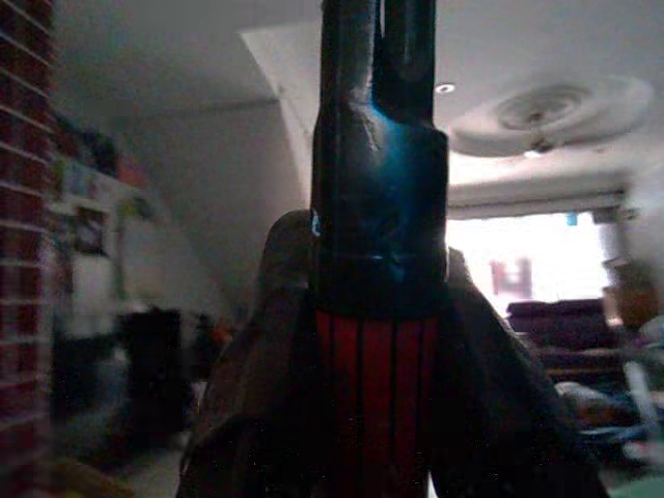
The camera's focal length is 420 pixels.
the spot at (346, 408) distance from lens (millimeters):
66
measured depth of the spot at (313, 288) (millimeters):
67
the spot at (355, 57) depth estimate (millimeters):
62
